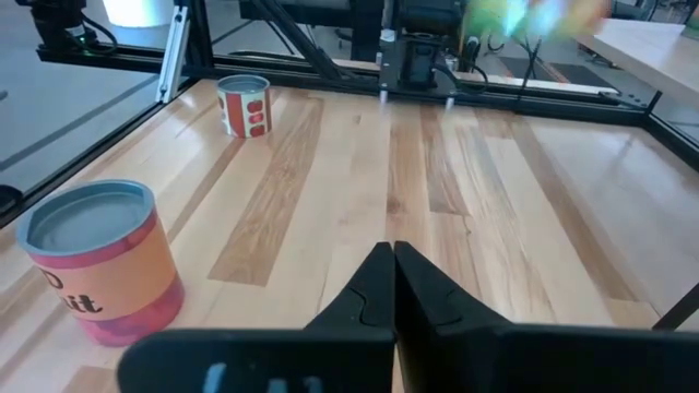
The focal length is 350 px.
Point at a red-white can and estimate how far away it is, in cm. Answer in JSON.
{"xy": [243, 106], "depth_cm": 42.0}
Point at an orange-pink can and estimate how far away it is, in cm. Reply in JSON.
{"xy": [97, 263], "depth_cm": 18.0}
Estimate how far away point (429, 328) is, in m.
0.062
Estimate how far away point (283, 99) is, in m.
0.548
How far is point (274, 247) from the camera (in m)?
0.302
